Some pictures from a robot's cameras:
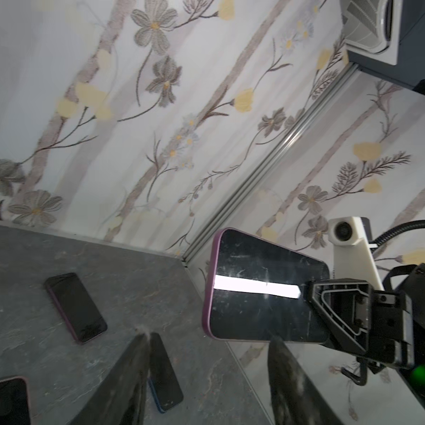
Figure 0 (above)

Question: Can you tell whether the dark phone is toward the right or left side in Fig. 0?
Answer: left

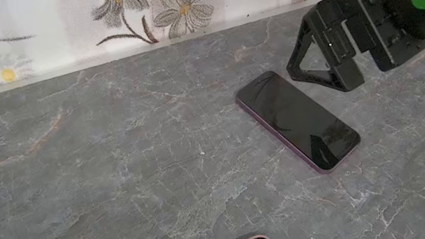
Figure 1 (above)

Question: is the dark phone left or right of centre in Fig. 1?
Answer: right

